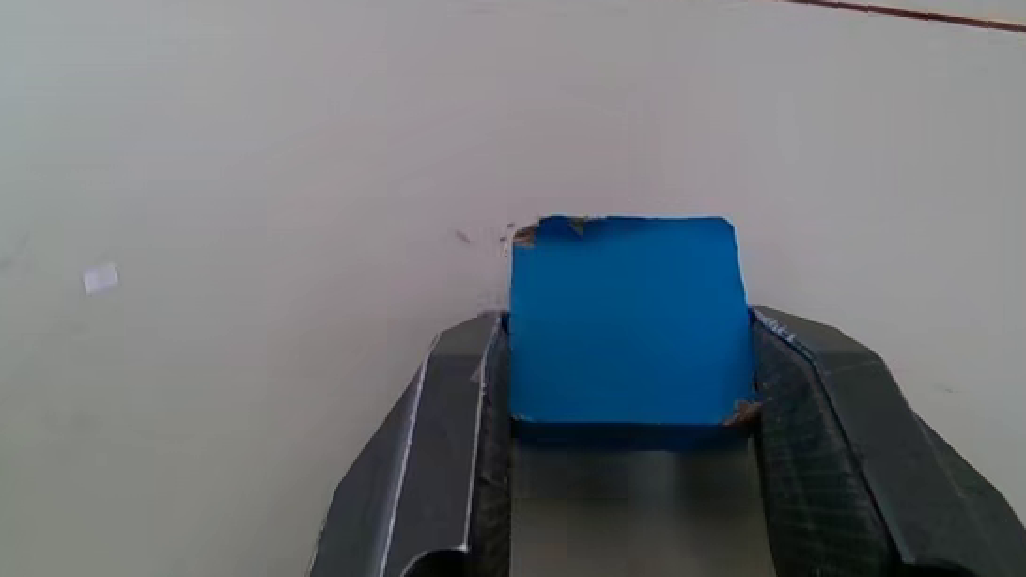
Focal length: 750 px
What's the distance from my viewpoint to the blue block?
9.6 cm.
open gripper how much for the blue block?
3.0 cm wide.
